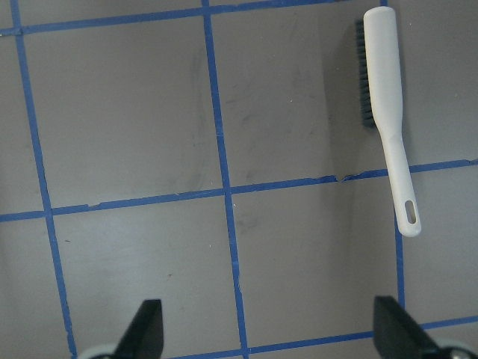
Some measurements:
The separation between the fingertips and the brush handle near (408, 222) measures 31.1 cm.
